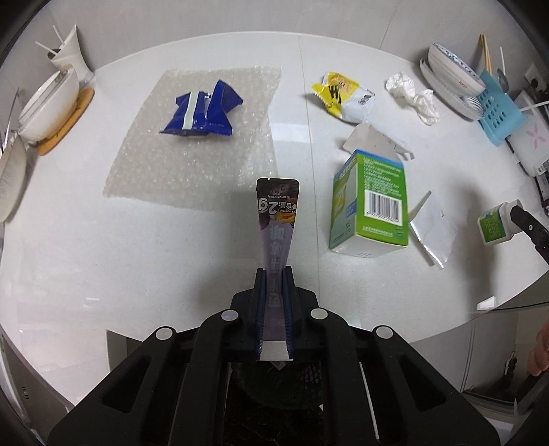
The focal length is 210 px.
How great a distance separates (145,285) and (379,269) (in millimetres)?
213

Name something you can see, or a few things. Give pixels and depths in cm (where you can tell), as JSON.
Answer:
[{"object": "opened green box", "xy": [371, 206], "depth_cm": 13.5}, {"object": "long purple sachet", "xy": [276, 209], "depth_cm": 12.8}, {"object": "coaster", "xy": [71, 125]}, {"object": "clear plastic bag", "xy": [431, 230]}, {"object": "white counter", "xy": [137, 240], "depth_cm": 17.2}, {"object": "yellow wrapper", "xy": [340, 94], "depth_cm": 23.1}]

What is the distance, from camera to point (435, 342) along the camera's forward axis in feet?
0.50

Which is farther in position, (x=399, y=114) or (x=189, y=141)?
(x=399, y=114)

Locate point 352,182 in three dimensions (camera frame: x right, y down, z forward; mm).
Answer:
(60, -33, 150)

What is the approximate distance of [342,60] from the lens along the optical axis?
10.94 inches

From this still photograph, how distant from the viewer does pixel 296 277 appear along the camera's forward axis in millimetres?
168

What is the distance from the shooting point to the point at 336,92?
0.22 meters

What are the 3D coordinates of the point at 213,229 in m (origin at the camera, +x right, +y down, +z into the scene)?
(-0.051, 0.003, 0.178)

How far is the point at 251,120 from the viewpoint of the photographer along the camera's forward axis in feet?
0.71

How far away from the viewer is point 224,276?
0.17 m

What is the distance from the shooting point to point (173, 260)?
0.17m

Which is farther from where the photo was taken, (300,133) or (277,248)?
(300,133)

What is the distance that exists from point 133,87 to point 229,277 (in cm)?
36.0

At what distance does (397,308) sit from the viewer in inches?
6.31

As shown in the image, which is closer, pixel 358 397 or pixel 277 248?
pixel 358 397

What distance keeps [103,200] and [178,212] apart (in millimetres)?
109

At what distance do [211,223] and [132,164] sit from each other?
0.420 feet
